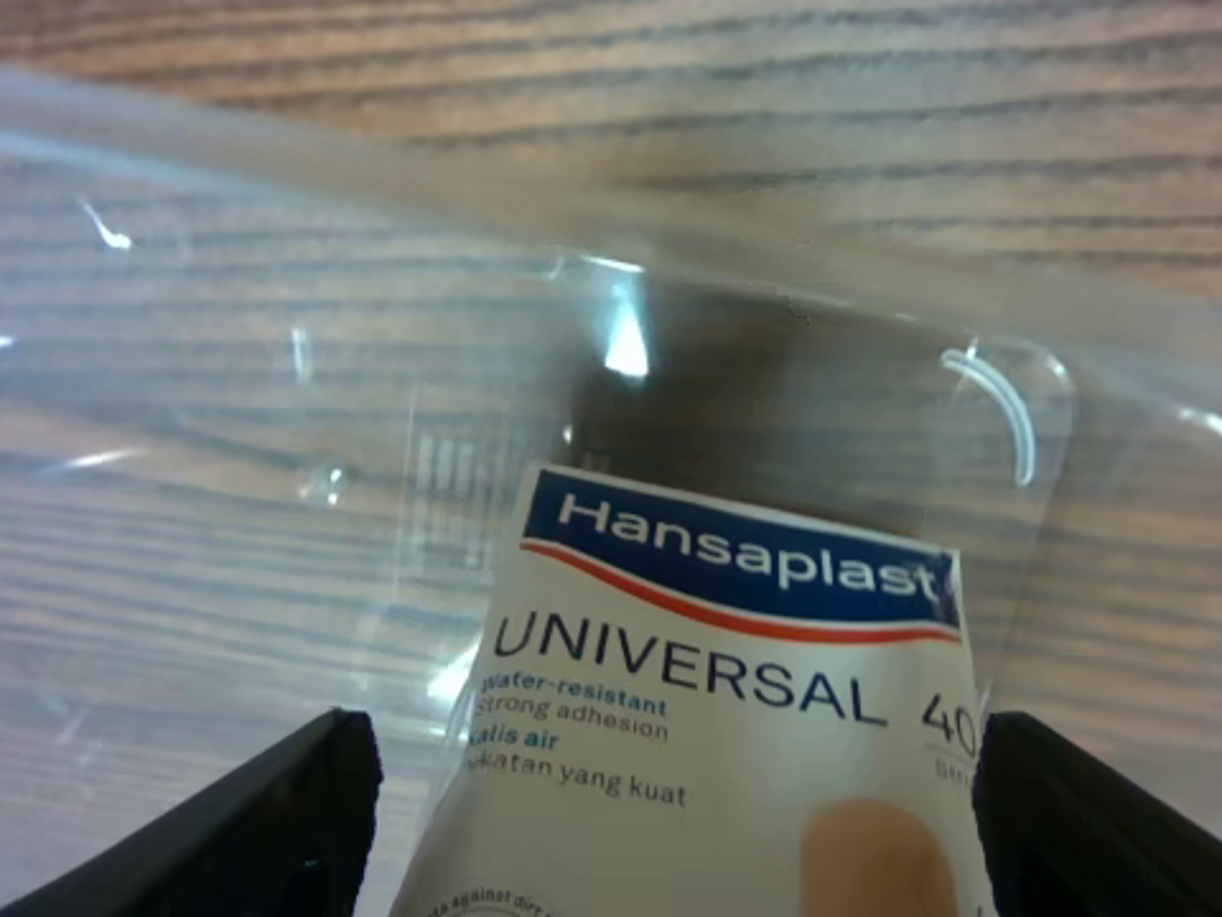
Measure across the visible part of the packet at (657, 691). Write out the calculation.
True size ~ 7.5 cm
Endpoints: (467, 691), (973, 691)
Apparent size = 973 - 467 = 506 px
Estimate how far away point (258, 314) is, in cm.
16.8
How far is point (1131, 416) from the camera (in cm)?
16.0
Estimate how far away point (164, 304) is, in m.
0.17
